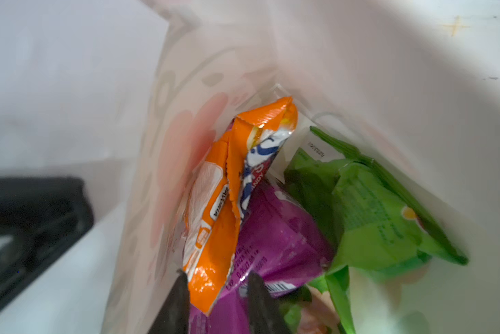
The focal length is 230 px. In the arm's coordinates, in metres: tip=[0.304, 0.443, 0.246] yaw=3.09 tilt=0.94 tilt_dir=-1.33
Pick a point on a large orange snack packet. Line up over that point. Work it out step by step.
Large orange snack packet: pixel (240, 156)
Going straight down, the gripper lands at: (281, 273)
Gap right in the picture ≈ 0.007 m (measured parallel to the ground, though from here the point appears left of the landing spot)
Gap up in the picture ≈ 0.065 m
Picture right, in the arm's axes = (cos(yaw), sin(yaw)) = (cos(3.09), sin(3.09)) = (-0.999, 0.052)
Picture up, in the arm's axes = (-sin(yaw), cos(yaw)) = (-0.052, -0.999)
Move = gap right × picture right + gap up × picture up = 0.007 × (-0.999, 0.052) + 0.065 × (-0.052, -0.999) = (-0.010, -0.065) m
Target = tip + move = (0.304, 0.443) + (-0.010, -0.065) = (0.294, 0.378) m
Distance to move = √((-0.010)² + (-0.065)²) = 0.066 m
Already lined up (within 0.02 m)? 0.066 ≥ 0.02, so no
